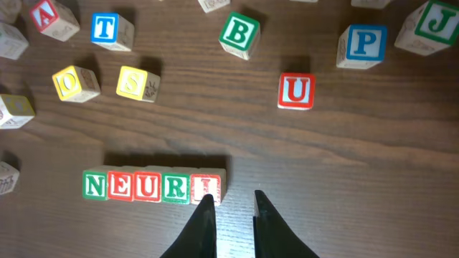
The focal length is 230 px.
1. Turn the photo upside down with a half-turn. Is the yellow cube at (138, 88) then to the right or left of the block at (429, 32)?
right
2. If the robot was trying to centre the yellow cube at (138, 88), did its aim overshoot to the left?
no
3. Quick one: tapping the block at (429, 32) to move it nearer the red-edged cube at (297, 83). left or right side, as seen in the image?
right
